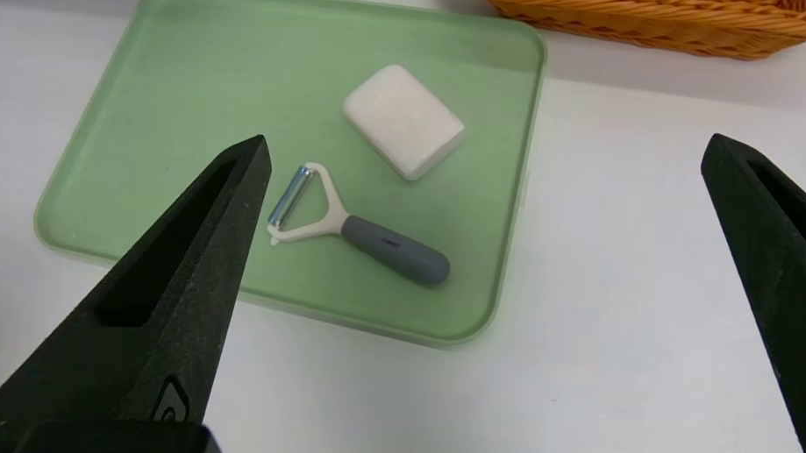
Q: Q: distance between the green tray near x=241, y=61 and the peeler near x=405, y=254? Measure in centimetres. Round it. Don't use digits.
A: twenty-four centimetres
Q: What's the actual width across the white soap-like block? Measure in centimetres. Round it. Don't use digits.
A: six centimetres
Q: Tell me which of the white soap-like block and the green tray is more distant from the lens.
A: the green tray
